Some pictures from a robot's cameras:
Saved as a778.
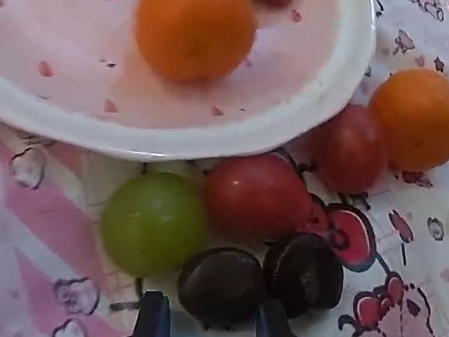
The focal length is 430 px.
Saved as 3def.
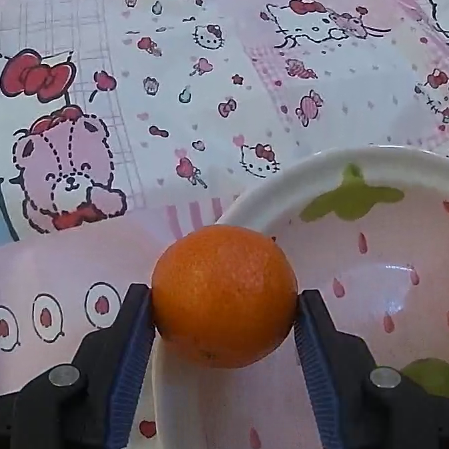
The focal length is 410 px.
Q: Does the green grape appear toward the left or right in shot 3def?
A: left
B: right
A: B
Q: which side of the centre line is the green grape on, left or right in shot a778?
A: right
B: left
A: B
